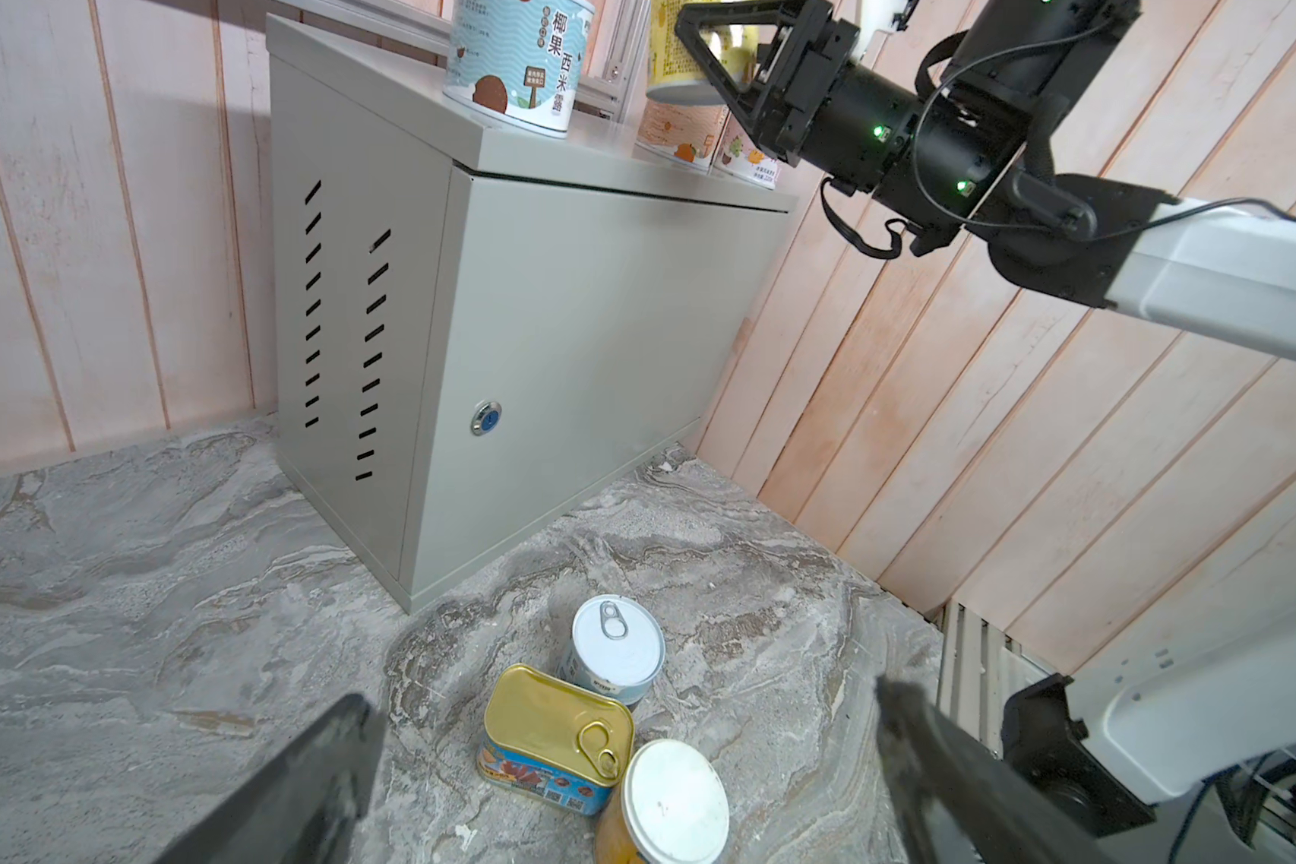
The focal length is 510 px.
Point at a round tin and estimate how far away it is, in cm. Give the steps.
Pixel: (519, 23)
Edges: (452, 29), (583, 60)
Apparent size = √((583 − 452)² + (60 − 29)²) = 135 px
Actual size ≈ 6.9 cm
Distance = focal length × actual size / apparent size = 510 × 6.9 / 135 = 26.1 cm
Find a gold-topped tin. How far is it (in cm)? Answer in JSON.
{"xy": [555, 751], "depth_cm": 33.2}
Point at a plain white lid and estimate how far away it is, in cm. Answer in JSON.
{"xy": [676, 805], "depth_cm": 30.4}
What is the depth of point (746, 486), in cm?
82.3
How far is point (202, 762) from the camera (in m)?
0.308
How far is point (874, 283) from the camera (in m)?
0.659
